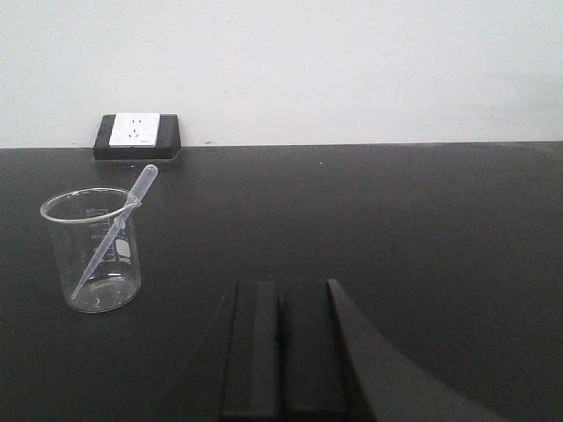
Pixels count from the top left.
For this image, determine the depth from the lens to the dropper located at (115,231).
Seen from the camera, the dropper located at (115,231) lies at a depth of 0.378 m.
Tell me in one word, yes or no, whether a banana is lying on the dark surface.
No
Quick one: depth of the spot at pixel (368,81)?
The distance between the lens and the spot at pixel (368,81) is 0.872 m.
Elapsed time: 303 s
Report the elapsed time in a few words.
303 seconds
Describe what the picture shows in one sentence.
A clear cup-like container with a translucent stick leaning in it stands on the left of a dark tabletop, with a black and white power outlet unit behind it against a pale wall, and dark gripper fingers at the bottom edge.
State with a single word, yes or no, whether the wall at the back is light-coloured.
Yes
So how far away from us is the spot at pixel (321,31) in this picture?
The distance from the camera to the spot at pixel (321,31) is 0.831 m.
